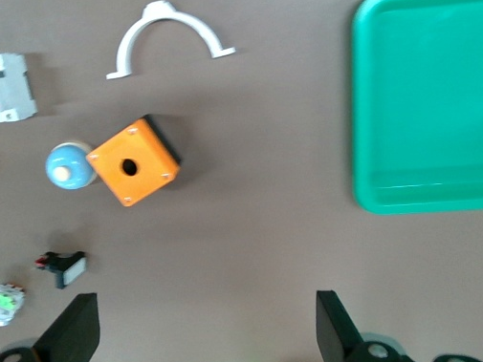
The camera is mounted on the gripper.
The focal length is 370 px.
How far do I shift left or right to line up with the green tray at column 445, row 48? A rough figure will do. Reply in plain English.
It's 258 millimeters right.
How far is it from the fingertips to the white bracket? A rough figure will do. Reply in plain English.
354 millimeters away.
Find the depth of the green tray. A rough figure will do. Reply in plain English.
About 421 millimeters from the camera.
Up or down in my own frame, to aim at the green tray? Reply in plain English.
Camera frame says up.
